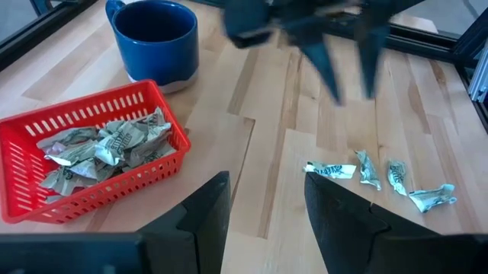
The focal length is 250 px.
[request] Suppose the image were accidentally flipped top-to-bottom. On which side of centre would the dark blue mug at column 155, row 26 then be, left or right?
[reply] left
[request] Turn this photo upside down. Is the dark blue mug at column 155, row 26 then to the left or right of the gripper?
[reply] right
